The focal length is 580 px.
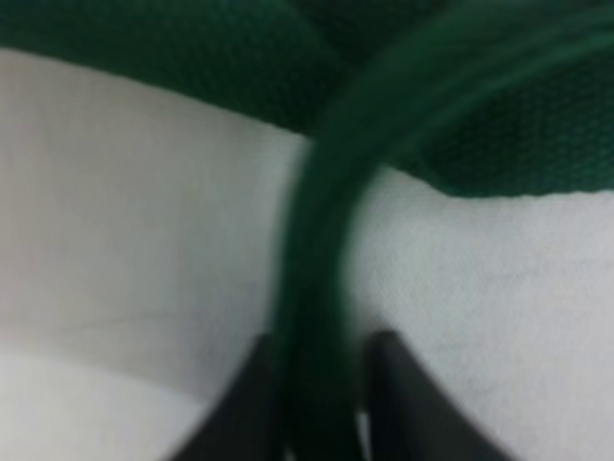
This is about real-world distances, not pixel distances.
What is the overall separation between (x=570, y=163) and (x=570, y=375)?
4.8 cm

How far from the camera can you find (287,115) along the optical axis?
4.23 inches

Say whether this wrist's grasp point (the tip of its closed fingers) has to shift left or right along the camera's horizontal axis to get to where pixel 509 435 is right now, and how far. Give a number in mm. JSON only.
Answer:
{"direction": "right", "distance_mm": 40}

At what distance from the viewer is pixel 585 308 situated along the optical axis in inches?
4.80

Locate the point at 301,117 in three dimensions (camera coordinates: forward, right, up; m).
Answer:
(0.108, -0.002, 0.022)

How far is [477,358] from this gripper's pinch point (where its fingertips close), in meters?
0.03

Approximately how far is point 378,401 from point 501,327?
43mm

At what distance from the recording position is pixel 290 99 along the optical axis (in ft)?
0.35

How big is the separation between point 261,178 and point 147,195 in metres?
0.02

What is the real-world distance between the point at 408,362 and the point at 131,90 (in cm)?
7.3

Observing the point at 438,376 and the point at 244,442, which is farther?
the point at 438,376

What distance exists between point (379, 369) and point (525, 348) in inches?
1.53

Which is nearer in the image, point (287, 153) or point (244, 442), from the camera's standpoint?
point (244, 442)

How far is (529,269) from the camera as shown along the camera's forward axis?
0.12 m

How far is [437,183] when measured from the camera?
111 mm

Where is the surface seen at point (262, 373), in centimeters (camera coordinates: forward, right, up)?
(10.2, -0.9, -2.4)

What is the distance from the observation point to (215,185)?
11.7cm

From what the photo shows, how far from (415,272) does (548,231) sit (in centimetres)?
2.7

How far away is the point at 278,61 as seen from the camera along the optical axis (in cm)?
10.4

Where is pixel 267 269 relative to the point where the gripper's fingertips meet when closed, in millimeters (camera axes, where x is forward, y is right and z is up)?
(-3, -13, 23)

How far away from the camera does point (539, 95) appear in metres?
0.10

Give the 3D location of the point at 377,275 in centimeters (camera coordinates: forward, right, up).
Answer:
(11.9, 1.3, -0.8)

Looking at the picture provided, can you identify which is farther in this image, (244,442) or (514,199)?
(514,199)

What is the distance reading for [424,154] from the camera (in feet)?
0.36
